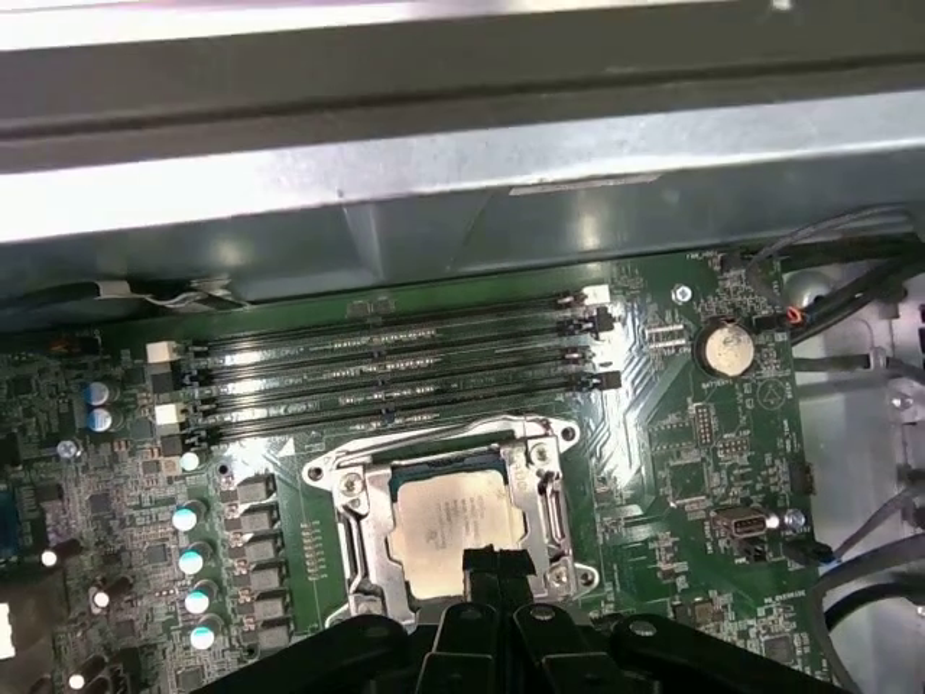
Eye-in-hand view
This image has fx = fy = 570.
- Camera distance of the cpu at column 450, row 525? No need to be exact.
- About 21 cm.
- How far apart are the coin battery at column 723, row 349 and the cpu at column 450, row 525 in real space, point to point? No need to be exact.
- About 12 cm.
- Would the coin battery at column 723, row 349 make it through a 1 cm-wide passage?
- Nope.
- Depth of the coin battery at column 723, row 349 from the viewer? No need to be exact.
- About 22 cm.
